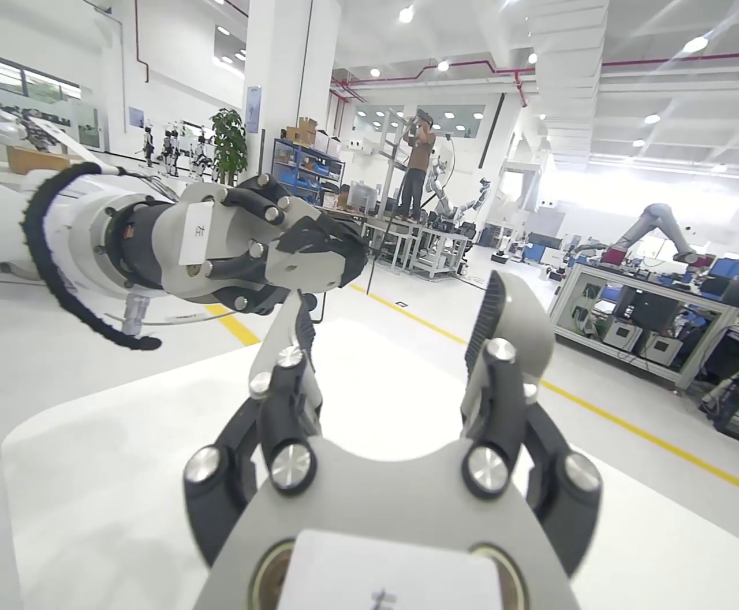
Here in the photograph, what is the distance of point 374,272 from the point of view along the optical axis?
154.12 inches

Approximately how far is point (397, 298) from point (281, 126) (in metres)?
4.30

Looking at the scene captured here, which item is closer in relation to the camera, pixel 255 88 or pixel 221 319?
pixel 221 319

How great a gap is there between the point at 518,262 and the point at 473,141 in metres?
3.09

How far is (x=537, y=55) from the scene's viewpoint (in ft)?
13.61

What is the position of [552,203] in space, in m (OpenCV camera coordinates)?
(3.857, -1.952, 6.150)

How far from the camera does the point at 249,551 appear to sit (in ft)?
0.16

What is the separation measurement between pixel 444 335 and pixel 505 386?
2.48 metres

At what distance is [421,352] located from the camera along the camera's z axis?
2078 mm

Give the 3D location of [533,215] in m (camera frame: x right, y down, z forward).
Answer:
(3.455, -1.709, 6.268)

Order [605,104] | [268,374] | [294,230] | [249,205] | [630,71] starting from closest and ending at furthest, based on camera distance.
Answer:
[268,374], [294,230], [249,205], [630,71], [605,104]

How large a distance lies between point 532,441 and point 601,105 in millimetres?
7657

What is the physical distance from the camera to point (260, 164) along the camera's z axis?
16.240 feet

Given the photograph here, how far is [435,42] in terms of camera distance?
4.94 m

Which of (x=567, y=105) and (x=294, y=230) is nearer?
(x=294, y=230)

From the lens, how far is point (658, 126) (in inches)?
201.93

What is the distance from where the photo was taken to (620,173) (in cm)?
565.3

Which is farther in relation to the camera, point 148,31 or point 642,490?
point 148,31

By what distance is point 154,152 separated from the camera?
5.21 meters

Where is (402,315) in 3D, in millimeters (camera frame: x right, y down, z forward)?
(113, 308, 2675)

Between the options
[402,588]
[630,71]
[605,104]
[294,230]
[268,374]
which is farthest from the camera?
[605,104]

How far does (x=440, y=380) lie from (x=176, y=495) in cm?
47.1

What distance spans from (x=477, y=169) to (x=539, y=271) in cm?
283.9
